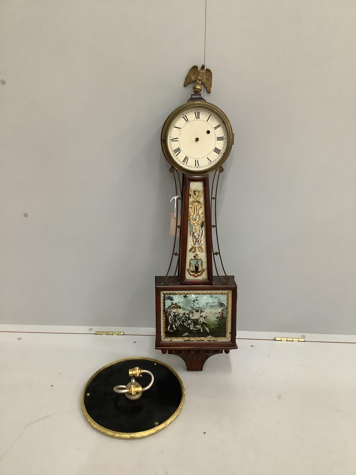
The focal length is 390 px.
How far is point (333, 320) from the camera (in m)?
1.55
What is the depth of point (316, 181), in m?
1.40
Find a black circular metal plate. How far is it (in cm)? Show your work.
Pixel: (136, 410)
Endpoints: (82, 406), (183, 391)
Size in pixels = √((183 - 82)² + (406 - 391)²) = 102 px
Real size ≈ 31.6 cm
Depth = focal length × real size / size in pixels = 390 × 31.6 / 102 = 120.8 cm
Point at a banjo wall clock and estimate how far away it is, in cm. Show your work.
Pixel: (195, 254)
Endpoints: (195, 67), (195, 368)
Size in pixels = 368 - 67 = 301 px
Real size ≈ 98.9 cm
Depth = focal length × real size / size in pixels = 390 × 98.9 / 301 = 128.1 cm
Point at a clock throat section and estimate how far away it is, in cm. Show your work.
Pixel: (195, 232)
Endpoints: (195, 284), (196, 177)
Size in pixels = √((196 - 195)² + (284 - 177)²) = 107 px
Real size ≈ 34.8 cm
Depth = focal length × real size / size in pixels = 390 × 34.8 / 107 = 126.8 cm
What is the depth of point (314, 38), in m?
1.27
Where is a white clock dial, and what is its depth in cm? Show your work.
Pixel: (197, 138)
Endpoints: (189, 171), (206, 107)
Size in pixels = √((206 - 189)² + (171 - 107)²) = 66 px
Real size ≈ 20.9 cm
Depth = focal length × real size / size in pixels = 390 × 20.9 / 66 = 123.5 cm
